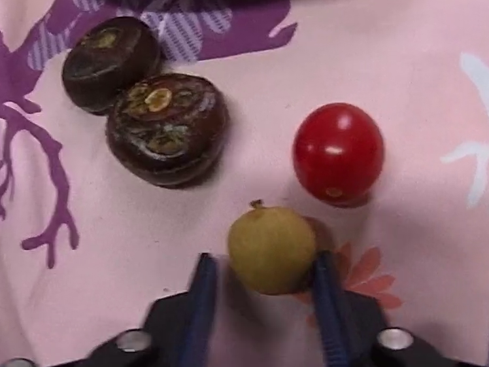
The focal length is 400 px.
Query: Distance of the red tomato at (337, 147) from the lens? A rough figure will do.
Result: 12 cm
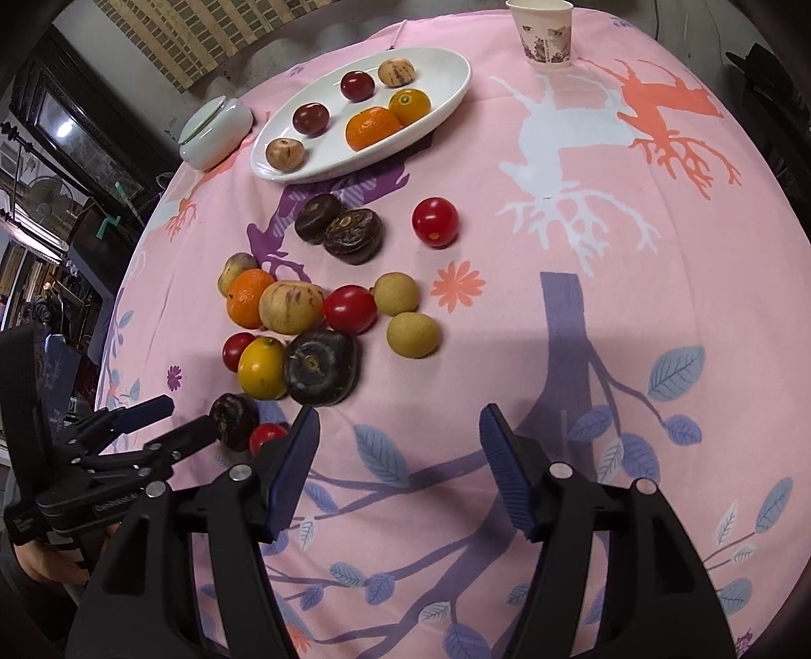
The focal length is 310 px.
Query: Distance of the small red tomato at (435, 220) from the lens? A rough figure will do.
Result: 18 cm
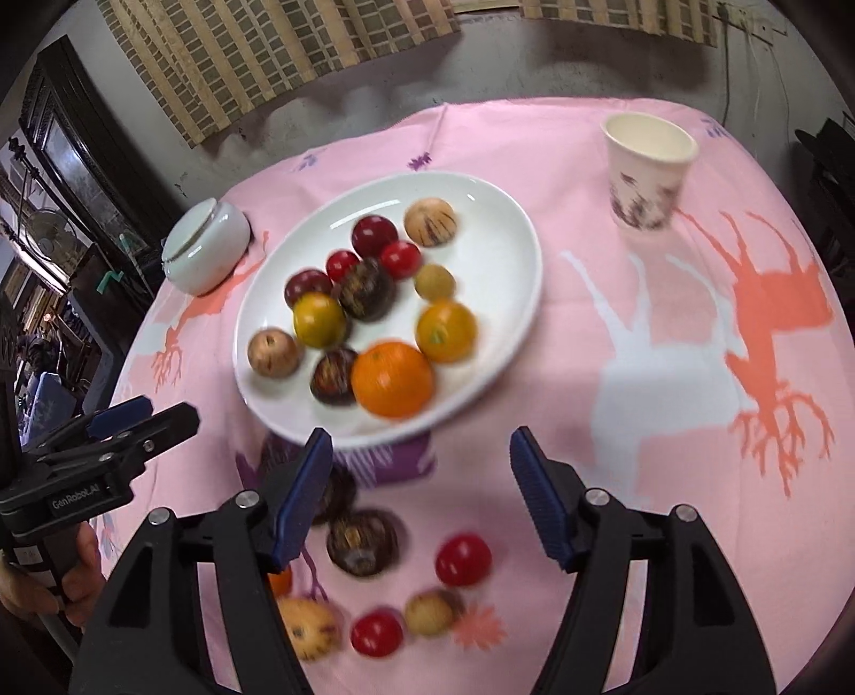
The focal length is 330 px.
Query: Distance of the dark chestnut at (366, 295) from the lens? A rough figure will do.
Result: 23 cm
